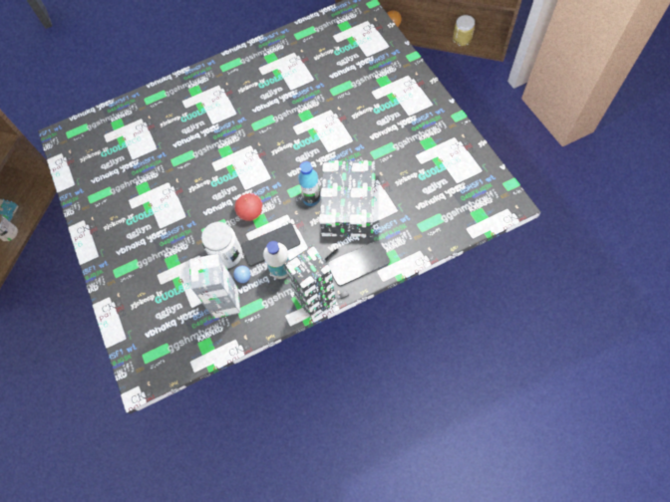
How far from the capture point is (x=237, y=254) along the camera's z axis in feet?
4.727

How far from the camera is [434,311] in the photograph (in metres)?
2.050

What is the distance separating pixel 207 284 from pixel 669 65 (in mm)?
2245

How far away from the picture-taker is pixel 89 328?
2088 millimetres

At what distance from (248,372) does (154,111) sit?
939mm

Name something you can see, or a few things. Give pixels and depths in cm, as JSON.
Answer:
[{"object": "jar", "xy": [221, 243], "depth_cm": 136.8}, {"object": "box", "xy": [213, 286], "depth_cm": 123.4}, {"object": "bottle", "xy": [309, 184], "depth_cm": 143.5}]

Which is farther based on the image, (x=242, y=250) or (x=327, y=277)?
(x=242, y=250)

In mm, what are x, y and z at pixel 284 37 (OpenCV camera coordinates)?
(-162, -683, 1798)

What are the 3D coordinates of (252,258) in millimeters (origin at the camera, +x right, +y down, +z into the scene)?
(-216, 20, 1467)

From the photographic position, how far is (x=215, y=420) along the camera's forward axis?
6.309ft

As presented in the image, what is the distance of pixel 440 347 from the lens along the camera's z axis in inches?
78.50

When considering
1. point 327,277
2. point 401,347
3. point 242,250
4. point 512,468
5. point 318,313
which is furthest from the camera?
point 401,347

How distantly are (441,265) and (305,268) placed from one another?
1.014m

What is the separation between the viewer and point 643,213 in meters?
2.169

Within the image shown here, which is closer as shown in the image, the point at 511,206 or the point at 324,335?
the point at 511,206

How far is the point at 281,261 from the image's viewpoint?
1.365 meters

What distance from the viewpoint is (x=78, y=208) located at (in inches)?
61.84

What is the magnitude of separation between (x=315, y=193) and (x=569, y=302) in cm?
108.9
